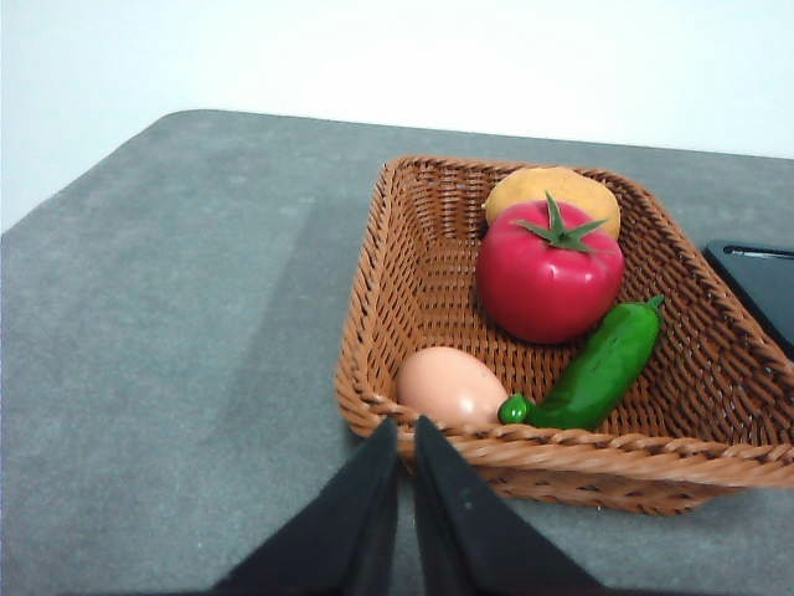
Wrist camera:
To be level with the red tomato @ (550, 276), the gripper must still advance 166 mm.
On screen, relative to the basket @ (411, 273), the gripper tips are lower.
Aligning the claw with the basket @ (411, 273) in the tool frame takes 2 mm right and 40 mm down.
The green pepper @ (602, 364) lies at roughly 275 mm from the camera.
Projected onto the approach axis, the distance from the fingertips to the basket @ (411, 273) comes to 238 mm.
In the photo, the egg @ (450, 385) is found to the right of the gripper.
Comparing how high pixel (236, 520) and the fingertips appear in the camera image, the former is lower.
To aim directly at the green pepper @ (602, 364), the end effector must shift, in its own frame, down.
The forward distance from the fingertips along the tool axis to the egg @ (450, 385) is 110 mm.
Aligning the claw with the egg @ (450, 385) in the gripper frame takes 18 mm right and 50 mm down.
